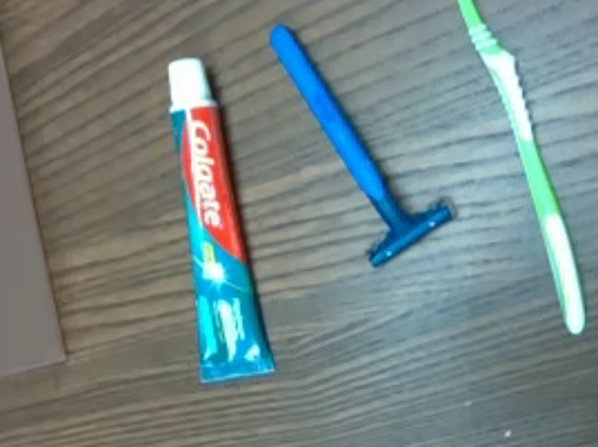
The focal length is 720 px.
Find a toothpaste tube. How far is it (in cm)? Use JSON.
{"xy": [227, 310], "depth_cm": 33.0}
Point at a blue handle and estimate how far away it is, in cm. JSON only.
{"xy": [287, 47], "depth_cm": 31.5}
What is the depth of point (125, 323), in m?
0.36
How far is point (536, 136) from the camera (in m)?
0.30
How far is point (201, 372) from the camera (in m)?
0.34
